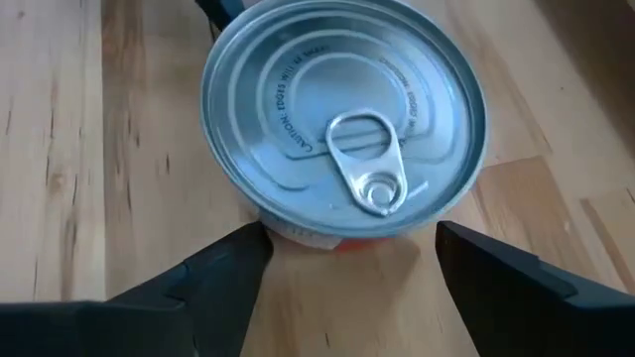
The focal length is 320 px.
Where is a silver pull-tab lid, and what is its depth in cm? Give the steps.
Position in the image: (373, 177)
Edge pixels: (342, 175), (399, 147)
Apparent span = sqrt((399 - 342)^2 + (175 - 147)^2) = 64 px
Real span: about 1.8 cm
Distance from the camera = focal length * real span / apparent span = 320 * 1.8 / 64 = 9.0 cm
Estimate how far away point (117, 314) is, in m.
0.042
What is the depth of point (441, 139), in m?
0.092
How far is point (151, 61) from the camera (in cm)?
12.4
